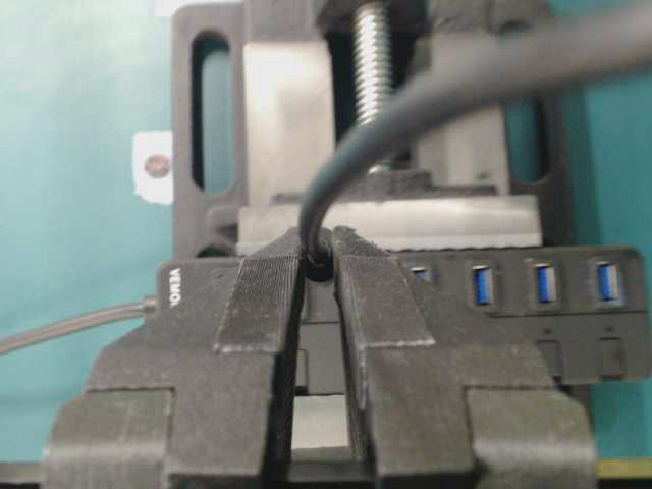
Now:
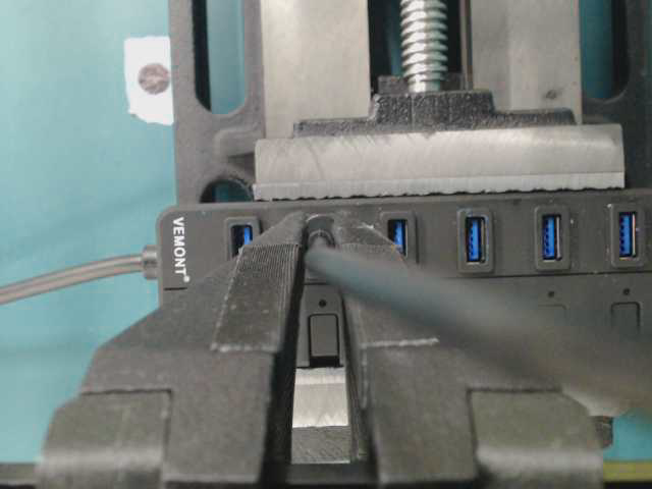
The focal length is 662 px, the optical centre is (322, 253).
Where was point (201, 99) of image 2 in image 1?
[196, 181]
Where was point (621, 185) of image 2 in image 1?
[539, 244]
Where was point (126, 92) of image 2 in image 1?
[134, 176]
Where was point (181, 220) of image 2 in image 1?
[178, 271]
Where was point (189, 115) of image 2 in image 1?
[186, 195]
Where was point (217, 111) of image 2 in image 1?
[209, 192]
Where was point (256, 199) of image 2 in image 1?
[239, 254]
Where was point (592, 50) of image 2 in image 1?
[521, 145]
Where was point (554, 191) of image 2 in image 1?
[482, 248]
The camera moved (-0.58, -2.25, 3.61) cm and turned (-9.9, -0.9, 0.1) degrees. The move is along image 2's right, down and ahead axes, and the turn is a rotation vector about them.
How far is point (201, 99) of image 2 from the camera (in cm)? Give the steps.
Match in image 1: (196, 181)
Lens distortion: small
Corrected for the turn = (196, 181) rotated by (9.9, 0.9, -0.1) degrees = (202, 62)
Disparity in y = 62 − 99 = -37 px
Pixels from centre = 62 − 253 = -191 px
Depth = (focal length × move down − pixels from centre × move ahead) / disparity = (662 × (-2.25) − (-191) × 3.61) / (-37) = (-1489.5 − (-689.51)) / (-37) = -799.99 / (-37) = 21.6 cm
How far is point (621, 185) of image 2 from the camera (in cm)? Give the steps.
Match in image 1: (539, 244)
Lens distortion: small
Corrected for the turn = (539, 244) rotated by (9.9, 0.9, -0.1) degrees = (554, 127)
Disparity in x = 554 − 621 = -67 px
Pixels from centre = 554 − 322 = 232 px
Depth = (focal length × move right − pixels from centre × move ahead) / disparity = (662 × (-0.58) − 232 × 3.61) / (-67) = (-383.96 − 837.52) / (-67) = -1221.48 / (-67) = 18.2 cm
